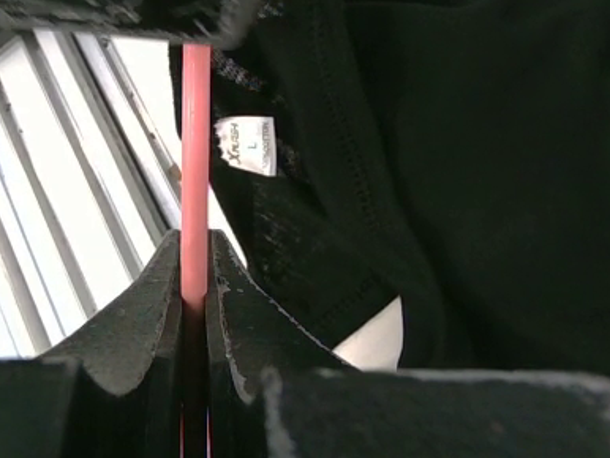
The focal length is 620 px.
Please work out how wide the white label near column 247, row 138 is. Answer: Best guess: 20 mm.
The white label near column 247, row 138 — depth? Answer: Looks like 212 mm.
